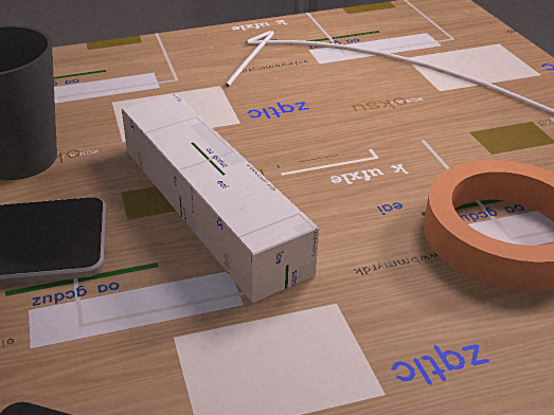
Could you estimate how much farther the point at (468, 20) is from the camera than the cup at pixel (3, 100)?
It's 28.7 centimeters deeper.

Is the gap between the camera and the phone at pixel (5, 238) smaller than 100 centimeters? Write 1 for yes and 0 for no.
1

Along the viewing direction, how far away is the box at pixel (221, 197)?
I'd say 43.5 centimeters.

What's the distance between the box at pixel (221, 197) and the phone at pixel (5, 238)?
Approximately 14.9 centimeters.

How far back from the lens is the point at (31, 269)?
It's 42.5 centimeters away.

What's the distance between the cup at pixel (3, 100) and the point at (75, 198)?
My estimate is 8.4 centimeters.

